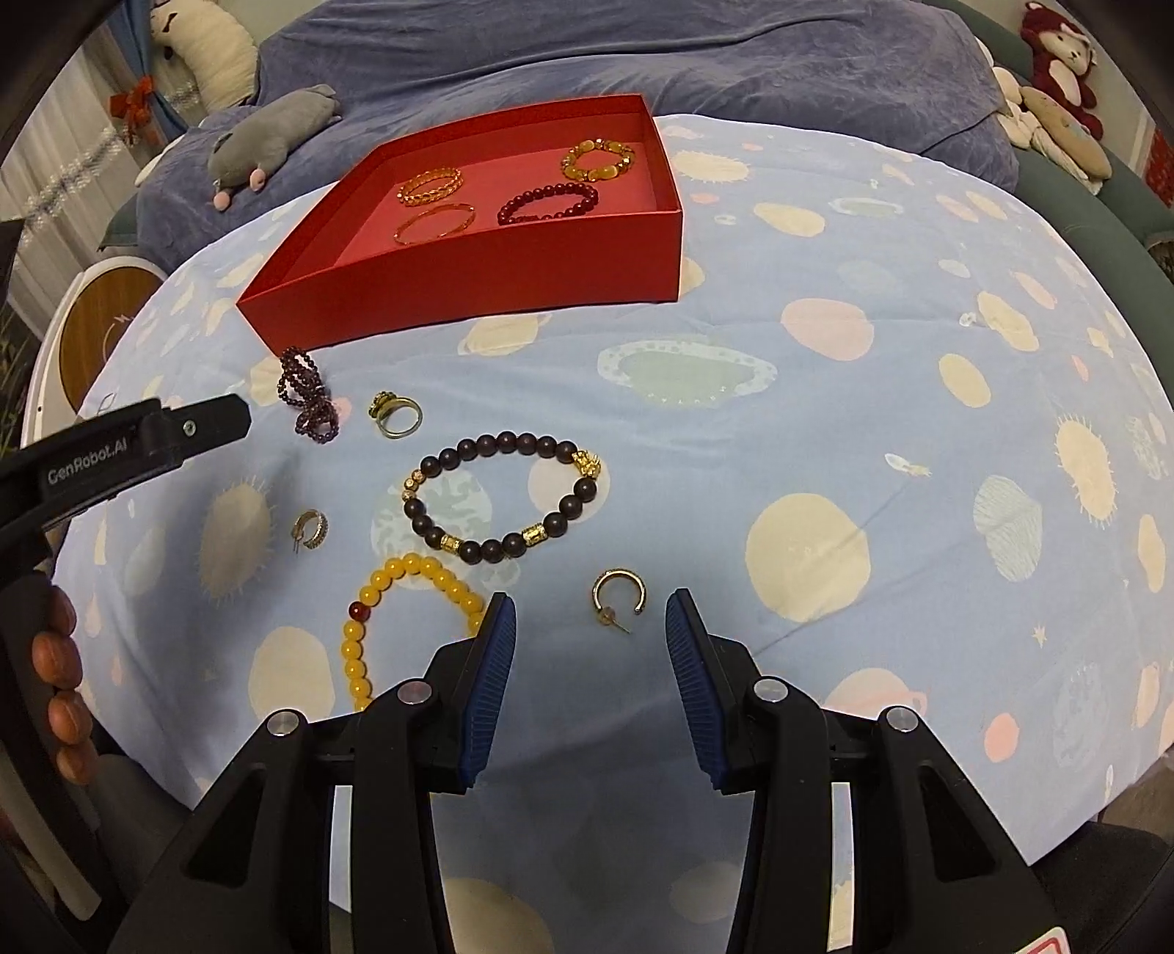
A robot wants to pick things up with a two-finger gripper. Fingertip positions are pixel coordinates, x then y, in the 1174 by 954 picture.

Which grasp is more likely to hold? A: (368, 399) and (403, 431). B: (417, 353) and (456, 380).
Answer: A

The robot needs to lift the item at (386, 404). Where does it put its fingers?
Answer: [[365, 390], [415, 433]]

